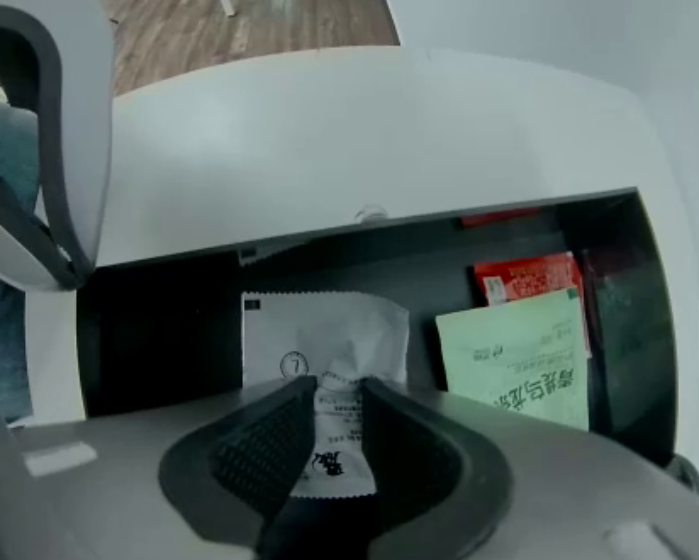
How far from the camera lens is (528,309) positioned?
109 millimetres

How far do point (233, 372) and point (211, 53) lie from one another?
1783 mm

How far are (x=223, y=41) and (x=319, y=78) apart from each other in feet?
5.600

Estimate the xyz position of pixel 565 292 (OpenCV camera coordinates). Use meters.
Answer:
(0.115, 0.009, 0.114)

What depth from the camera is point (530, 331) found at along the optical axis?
10.7cm

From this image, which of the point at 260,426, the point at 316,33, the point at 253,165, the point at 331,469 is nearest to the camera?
the point at 260,426

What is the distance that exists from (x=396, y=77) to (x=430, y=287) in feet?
0.462

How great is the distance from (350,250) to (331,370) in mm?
58

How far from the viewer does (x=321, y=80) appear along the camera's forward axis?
0.140 meters

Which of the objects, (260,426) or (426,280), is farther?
(426,280)

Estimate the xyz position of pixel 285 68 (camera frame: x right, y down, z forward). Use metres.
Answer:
(-0.045, -0.147, 0.142)

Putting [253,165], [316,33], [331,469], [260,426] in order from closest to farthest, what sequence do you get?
[260,426]
[331,469]
[253,165]
[316,33]

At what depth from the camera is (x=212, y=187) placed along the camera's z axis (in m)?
0.135

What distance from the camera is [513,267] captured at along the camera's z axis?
0.393 ft

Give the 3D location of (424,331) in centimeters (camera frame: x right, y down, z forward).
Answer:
(3.6, 2.5, 12.1)

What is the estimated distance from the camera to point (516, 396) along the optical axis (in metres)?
0.105

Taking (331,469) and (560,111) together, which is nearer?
(331,469)

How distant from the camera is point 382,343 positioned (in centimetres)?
11.6

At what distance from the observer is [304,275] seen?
0.125 metres

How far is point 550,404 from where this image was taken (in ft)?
0.347

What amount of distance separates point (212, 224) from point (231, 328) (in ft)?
0.196

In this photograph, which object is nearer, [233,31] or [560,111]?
[560,111]

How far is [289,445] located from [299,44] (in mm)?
1596
